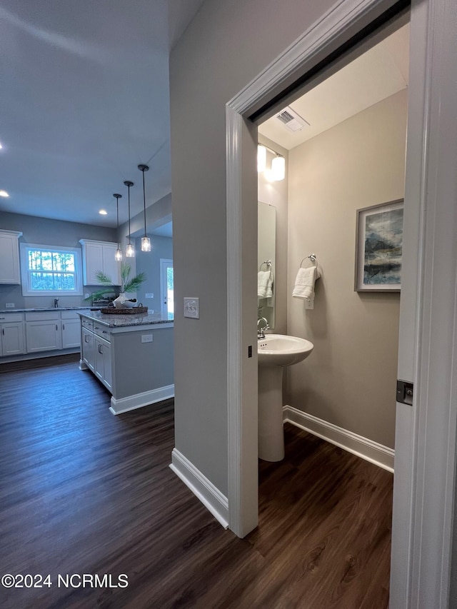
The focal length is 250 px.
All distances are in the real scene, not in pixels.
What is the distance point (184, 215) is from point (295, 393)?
1851 millimetres

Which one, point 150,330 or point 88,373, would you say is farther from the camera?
point 88,373

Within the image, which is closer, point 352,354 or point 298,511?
point 298,511

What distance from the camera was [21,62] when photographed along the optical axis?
65.0 inches

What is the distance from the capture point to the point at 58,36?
149 cm

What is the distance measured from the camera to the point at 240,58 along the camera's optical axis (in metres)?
1.13

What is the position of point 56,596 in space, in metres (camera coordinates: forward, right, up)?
(1.04, -0.73, -1.23)

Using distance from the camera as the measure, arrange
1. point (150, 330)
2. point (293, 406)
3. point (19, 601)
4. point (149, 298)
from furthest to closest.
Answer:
point (149, 298)
point (150, 330)
point (293, 406)
point (19, 601)

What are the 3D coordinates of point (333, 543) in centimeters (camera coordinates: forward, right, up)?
(124, 53, -120)

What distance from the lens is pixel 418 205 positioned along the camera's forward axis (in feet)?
2.07

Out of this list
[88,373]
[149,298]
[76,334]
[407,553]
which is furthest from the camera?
[149,298]

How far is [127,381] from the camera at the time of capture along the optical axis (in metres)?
2.70

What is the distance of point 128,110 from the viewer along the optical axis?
2141 mm

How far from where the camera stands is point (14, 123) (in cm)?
229

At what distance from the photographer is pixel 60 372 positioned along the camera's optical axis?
4.00m

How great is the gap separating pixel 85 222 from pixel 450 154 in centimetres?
653

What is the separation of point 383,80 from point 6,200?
5.56 m

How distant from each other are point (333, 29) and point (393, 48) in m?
0.91

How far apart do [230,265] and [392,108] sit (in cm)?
161

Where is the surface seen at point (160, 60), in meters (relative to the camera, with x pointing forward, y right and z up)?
(1.65, -0.46, 1.63)

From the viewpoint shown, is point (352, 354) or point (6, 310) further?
point (6, 310)

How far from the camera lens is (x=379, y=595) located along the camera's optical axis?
3.40 ft

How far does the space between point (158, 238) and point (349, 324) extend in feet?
17.6
